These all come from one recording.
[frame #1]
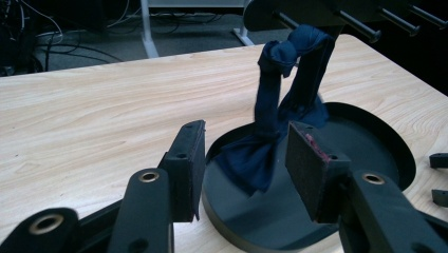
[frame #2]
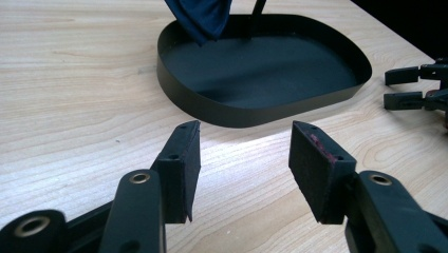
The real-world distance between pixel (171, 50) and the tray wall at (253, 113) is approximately 13.0 cm.
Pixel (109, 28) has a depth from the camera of 26.8 cm.
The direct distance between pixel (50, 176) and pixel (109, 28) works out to 18.9 cm.
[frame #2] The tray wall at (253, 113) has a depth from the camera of 20.9 cm.
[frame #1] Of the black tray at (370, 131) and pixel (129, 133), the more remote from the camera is the black tray at (370, 131).
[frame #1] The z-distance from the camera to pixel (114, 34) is 162.0 cm.
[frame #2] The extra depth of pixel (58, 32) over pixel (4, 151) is 8.5 cm.
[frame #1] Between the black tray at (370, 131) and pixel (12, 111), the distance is 51.3 cm.
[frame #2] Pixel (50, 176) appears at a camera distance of 15.5 cm.
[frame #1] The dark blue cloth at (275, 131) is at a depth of 17.4 cm.
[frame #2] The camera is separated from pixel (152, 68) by 24.4 cm.
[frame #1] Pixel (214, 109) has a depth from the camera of 35.3 cm.
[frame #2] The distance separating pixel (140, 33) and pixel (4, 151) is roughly 18.5 cm.
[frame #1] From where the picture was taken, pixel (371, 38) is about 16.5 cm away.
